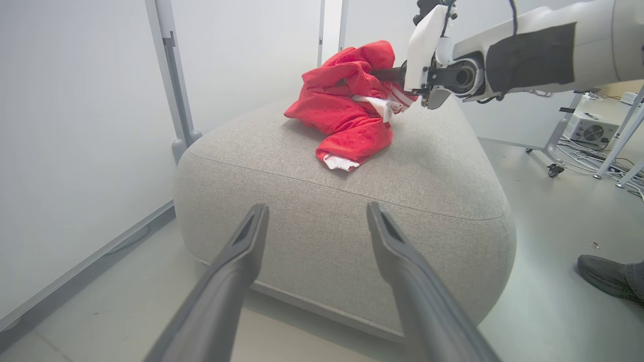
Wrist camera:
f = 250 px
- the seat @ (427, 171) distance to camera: 35 centimeters
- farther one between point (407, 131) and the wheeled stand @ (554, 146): the wheeled stand @ (554, 146)
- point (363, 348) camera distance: 48 centimeters
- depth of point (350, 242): 33 centimeters
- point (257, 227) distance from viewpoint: 9 centimeters
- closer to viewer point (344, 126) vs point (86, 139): point (344, 126)
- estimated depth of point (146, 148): 61 centimeters
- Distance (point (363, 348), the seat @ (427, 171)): 37 centimeters
